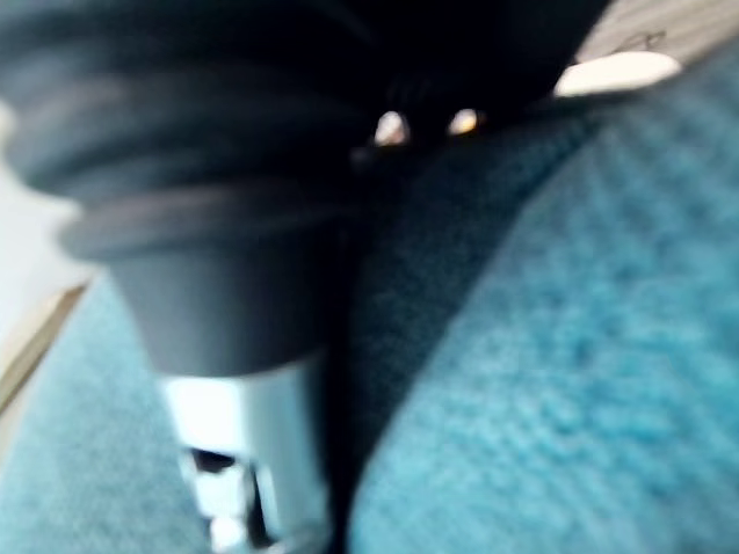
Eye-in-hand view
The camera depth at the point at (386, 413) is 6.3 cm.
The point at (308, 495) and the point at (664, 111) are 8.6 cm apart.
By my estimate, the point at (721, 172) is 4.4 cm from the camera.
By my estimate, the point at (308, 495) is 6.3 cm from the camera.
As the crow flies, the point at (283, 269) to the point at (702, 82) is 6.7 cm.
